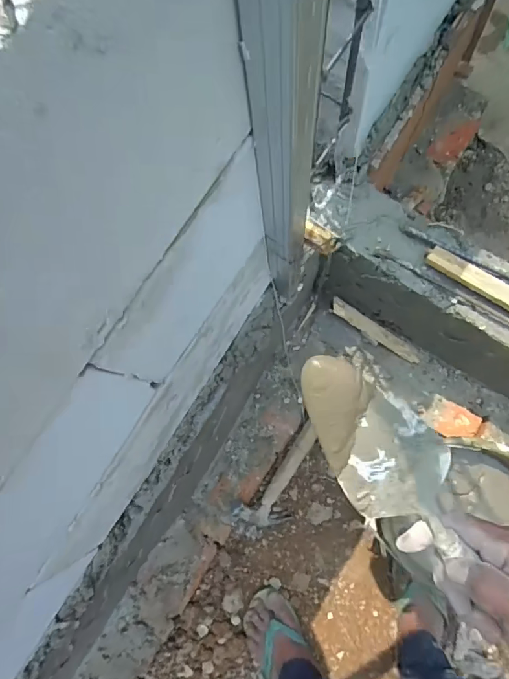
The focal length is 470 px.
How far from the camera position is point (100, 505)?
0.577m

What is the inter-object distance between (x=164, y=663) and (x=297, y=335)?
764mm

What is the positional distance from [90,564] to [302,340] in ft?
1.990

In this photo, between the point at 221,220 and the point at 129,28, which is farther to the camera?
the point at 221,220

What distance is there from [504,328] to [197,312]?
547 millimetres

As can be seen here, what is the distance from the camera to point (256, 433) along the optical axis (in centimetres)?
103.2

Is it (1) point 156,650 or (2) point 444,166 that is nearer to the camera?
(1) point 156,650

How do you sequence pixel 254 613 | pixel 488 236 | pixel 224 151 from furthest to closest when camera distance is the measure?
pixel 488 236 > pixel 254 613 > pixel 224 151

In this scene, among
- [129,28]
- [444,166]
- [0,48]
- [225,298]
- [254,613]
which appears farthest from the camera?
[444,166]

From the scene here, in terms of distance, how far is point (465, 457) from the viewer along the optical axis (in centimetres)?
87.9

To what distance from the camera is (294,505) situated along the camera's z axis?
41.51 inches

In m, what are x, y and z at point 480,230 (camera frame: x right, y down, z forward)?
(0.635, -0.306, 1.273)

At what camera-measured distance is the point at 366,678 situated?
0.985m

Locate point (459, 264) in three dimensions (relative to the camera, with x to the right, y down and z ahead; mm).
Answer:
(340, -124, 752)

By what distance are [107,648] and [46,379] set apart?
95.0 cm

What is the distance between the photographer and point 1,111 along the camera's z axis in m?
0.168

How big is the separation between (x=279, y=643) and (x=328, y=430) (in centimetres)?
84.6

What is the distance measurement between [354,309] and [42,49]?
917 mm

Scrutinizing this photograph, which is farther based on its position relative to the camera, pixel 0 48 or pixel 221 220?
pixel 221 220

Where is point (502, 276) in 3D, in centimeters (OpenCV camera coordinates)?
(41.8, -10.6, 76.0)

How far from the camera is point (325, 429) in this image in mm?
351

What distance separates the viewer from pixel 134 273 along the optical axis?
32.4 cm

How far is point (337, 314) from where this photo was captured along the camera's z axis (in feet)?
3.372
